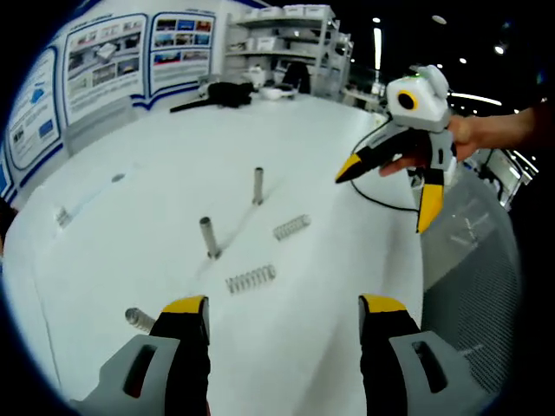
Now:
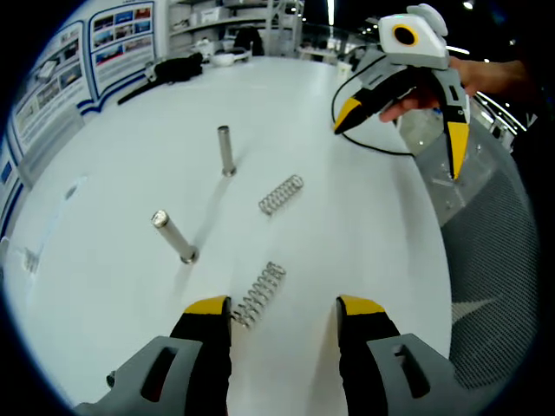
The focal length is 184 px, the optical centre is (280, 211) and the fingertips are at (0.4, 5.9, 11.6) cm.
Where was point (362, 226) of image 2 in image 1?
[347, 263]
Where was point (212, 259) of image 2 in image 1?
[230, 261]
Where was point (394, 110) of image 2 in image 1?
[391, 167]
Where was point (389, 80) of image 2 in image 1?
[391, 139]
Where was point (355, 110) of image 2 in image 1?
[355, 166]
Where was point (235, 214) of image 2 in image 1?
[254, 234]
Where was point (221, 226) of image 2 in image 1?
[242, 240]
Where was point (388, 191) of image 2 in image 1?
[380, 240]
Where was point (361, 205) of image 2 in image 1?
[351, 247]
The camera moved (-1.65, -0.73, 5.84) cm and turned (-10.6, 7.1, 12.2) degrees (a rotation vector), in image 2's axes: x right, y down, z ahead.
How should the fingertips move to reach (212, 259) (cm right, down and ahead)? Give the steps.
In image 1: (230, 261)
Lens distortion: small
Without the rotation = (230, 261) rotated by (10.6, -7.1, -12.2) degrees = (215, 239)
Parallax in y = 239 - 259 = -20 px
Pixels from centre = 239 - 211 = 28 px
Depth = (focal length · move down - pixels from centre · move ahead) / parallax = (184 · (-0.73) - 28 · 5.84) / (-20) = (-134.32 - 163.52) / (-20) = -297.84 / (-20) = 14.9 cm
Right of the camera ≈ -5.9 cm
Down from the camera ≈ 4.2 cm
Offset = (right, down, depth) - fingertips = (-5.9, 4.2, 14.9) - (0.4, 5.9, 11.6) = (-6.3, -1.7, 3.3) cm
Is that point where the fingertips would close? no
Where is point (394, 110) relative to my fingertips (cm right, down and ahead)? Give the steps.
In image 1: (391, 167)
Lens distortion: too large to triangulate
Depth by eye ≈ 16.5 cm
Right of the camera ≈ 13.6 cm
Down from the camera ≈ -12.2 cm
Offset = (right, down, depth) - fingertips = (13.6, -12.2, 16.5) - (0.4, 5.9, 11.6) = (13.2, -18.1, 4.9) cm
Is that point where the fingertips would close? no
